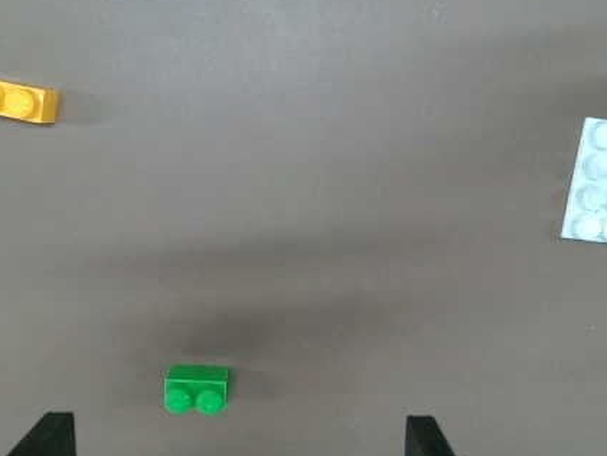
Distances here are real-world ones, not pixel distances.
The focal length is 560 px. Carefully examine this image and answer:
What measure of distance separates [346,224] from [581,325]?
28.7 cm

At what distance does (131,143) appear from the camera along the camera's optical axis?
0.551 metres

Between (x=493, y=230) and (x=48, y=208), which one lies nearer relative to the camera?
(x=48, y=208)

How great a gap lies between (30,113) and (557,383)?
0.618 metres

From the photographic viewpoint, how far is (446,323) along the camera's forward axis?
614 mm

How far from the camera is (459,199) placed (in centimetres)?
58.9

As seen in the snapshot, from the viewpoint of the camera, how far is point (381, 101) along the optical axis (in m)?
0.563

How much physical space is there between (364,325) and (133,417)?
10.68 inches

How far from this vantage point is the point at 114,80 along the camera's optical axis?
53.9 centimetres

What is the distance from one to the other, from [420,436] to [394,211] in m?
0.458

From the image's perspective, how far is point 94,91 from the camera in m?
0.539

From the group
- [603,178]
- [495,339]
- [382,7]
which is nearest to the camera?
[382,7]

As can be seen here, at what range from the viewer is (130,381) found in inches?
23.54

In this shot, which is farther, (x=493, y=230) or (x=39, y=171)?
(x=493, y=230)

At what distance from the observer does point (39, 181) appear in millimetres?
551

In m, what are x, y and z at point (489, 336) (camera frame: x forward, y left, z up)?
(0.621, -0.203, -0.119)

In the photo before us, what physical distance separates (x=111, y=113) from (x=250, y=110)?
5.41 inches

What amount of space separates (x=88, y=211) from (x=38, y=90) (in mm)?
127

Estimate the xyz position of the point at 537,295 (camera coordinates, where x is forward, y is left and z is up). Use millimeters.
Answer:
(616, -252, -72)

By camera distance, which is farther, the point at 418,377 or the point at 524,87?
the point at 418,377

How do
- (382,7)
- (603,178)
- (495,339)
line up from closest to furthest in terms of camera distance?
(382,7) → (603,178) → (495,339)

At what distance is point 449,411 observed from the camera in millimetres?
634

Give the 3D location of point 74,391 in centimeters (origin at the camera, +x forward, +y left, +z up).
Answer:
(59.5, 24.8, -17.7)
